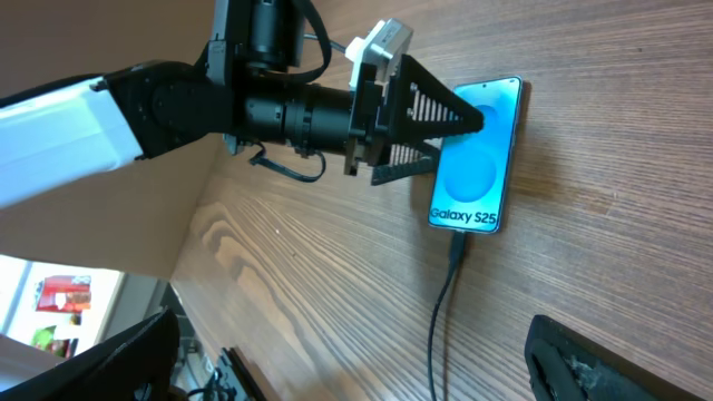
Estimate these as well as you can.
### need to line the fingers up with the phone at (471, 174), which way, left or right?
Right

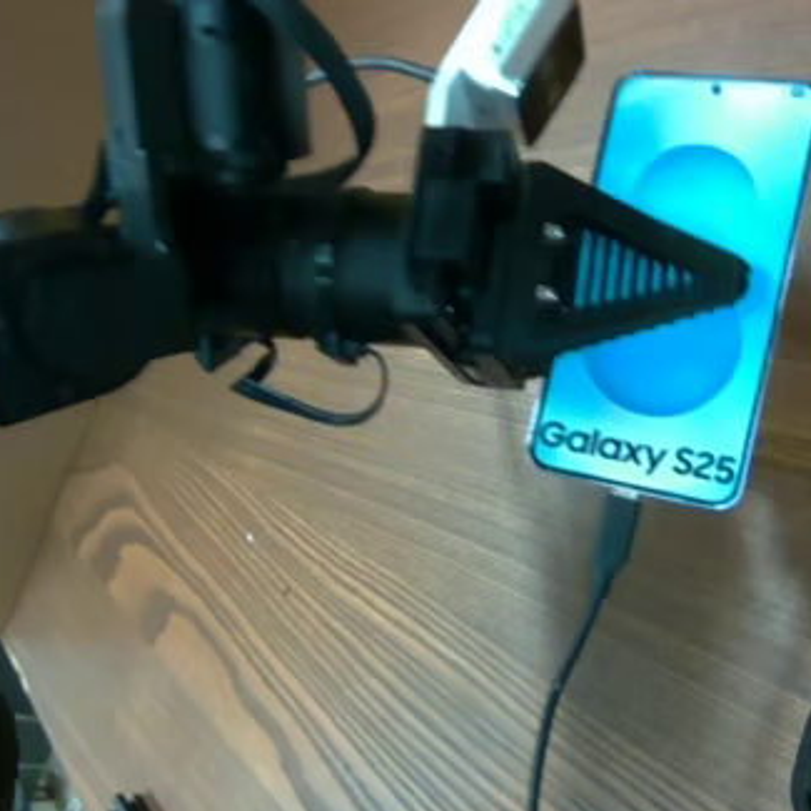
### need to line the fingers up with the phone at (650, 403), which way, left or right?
Right

